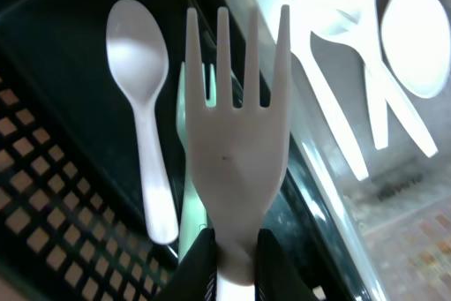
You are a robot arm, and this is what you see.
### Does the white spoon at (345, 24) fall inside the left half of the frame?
no

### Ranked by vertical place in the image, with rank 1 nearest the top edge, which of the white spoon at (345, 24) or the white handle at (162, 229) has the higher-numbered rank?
the white handle

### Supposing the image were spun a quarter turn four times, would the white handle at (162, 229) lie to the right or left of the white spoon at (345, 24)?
left

